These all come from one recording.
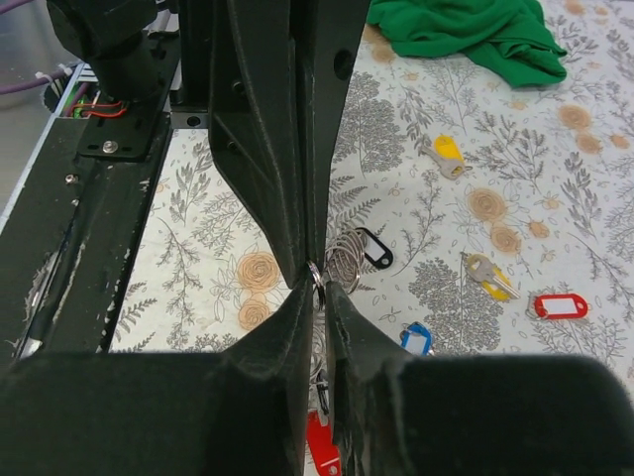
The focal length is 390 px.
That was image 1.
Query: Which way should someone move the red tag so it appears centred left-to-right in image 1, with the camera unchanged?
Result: Left
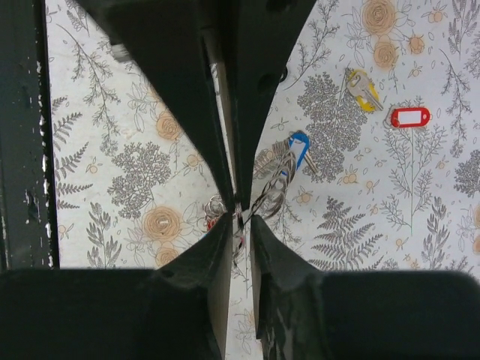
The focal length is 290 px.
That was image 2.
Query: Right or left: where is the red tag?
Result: Right
